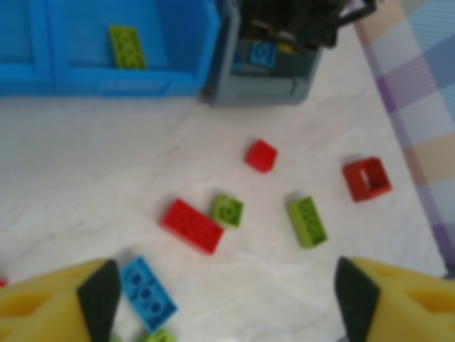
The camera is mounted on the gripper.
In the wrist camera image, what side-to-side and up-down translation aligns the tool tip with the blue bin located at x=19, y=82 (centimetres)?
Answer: Shift 17.5 cm left and 2.4 cm up.
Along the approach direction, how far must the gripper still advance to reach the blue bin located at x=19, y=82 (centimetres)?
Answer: Looks like 18.5 cm.
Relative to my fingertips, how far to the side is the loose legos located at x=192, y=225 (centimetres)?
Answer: 3.5 cm left, more or less.
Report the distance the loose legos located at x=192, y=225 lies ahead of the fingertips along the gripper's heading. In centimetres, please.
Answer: About 18.5 cm along the axis.
